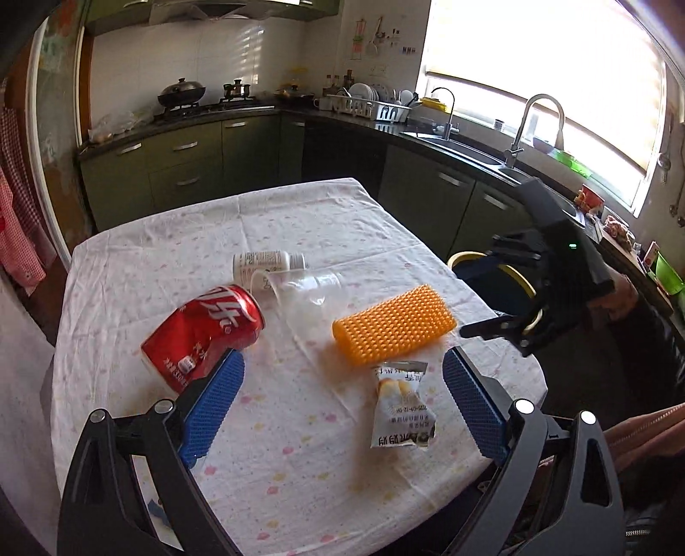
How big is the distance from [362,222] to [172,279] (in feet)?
1.085

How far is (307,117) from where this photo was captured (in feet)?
4.003

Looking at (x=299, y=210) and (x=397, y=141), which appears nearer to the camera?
(x=299, y=210)

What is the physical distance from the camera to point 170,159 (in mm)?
1111

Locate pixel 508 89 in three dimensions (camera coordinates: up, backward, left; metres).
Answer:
(1.001, -0.869, -0.875)

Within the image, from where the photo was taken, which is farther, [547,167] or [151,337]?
[547,167]

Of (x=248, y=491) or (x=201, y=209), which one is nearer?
(x=248, y=491)

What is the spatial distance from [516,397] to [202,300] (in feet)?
1.123

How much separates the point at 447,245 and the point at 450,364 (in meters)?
0.920

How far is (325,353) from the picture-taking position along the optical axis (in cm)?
26.0

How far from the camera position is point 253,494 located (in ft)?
0.485

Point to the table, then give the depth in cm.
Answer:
[299, 449], 18.5 cm

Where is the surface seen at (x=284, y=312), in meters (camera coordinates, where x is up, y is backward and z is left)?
(-0.034, -0.292, 0.062)

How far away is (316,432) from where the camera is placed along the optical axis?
19.8 cm

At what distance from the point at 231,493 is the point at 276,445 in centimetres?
5.9

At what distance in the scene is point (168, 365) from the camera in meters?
0.158

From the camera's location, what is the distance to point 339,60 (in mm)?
1379

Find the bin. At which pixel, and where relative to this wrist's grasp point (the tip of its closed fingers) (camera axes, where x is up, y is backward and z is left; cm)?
[519, 278], offset (4.5, -36.8, -40.9)

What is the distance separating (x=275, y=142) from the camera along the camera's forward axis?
4.846 feet
